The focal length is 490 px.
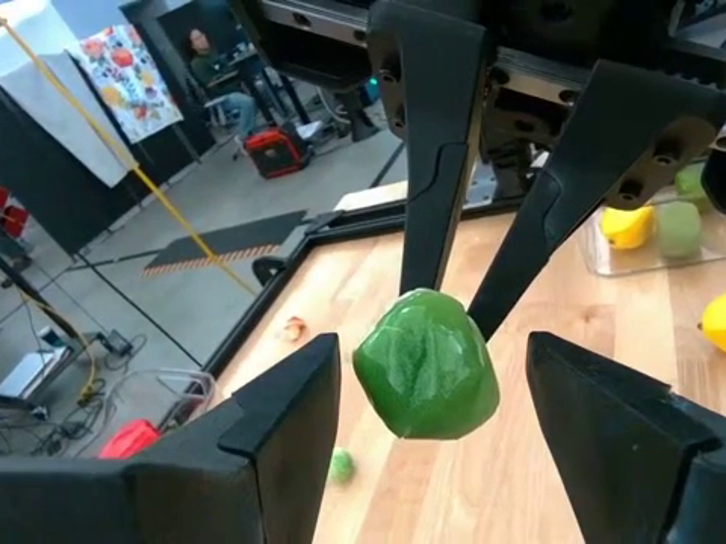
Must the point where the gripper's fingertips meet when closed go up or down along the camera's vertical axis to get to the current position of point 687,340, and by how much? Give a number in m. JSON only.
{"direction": "down", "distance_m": 0.038}

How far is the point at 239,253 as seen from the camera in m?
3.469

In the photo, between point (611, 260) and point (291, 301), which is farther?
point (291, 301)

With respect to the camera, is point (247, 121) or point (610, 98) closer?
point (610, 98)

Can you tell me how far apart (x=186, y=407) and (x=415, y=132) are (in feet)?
1.953

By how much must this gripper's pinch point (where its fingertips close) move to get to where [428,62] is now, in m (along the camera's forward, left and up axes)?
(0.003, 0.000, 0.068)

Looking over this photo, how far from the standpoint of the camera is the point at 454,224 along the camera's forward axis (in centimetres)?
12.0

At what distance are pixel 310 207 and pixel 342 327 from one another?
3040mm

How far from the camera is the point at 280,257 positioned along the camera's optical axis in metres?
0.831

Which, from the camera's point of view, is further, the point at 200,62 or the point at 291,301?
the point at 200,62

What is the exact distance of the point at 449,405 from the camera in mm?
91

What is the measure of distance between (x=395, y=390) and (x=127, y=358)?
10.255 ft

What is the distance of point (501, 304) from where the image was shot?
4.37 inches

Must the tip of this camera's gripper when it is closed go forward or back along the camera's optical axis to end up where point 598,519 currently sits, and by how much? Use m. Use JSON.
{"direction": "back", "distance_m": 0.033}

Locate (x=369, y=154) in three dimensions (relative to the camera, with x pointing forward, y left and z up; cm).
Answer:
(401.7, -5.9, 95.7)

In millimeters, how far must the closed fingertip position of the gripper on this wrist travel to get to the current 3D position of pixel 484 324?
16

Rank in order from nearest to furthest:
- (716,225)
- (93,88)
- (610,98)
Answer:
1. (610,98)
2. (716,225)
3. (93,88)

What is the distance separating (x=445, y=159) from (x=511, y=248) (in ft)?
0.085

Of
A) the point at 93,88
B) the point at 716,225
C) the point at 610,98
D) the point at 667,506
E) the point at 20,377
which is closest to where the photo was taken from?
the point at 667,506

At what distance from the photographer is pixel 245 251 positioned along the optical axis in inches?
136.01

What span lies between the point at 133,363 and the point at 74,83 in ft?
12.586

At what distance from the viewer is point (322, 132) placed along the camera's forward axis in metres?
4.727

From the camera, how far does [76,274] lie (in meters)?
4.497

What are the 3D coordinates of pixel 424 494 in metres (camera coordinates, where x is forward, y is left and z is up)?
(0.395, -0.050, -0.182)

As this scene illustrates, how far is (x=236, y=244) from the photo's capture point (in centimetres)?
363.8

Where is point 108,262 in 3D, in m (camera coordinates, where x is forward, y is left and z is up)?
(4.592, 2.333, 0.090)

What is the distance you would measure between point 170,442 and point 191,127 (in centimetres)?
656.9
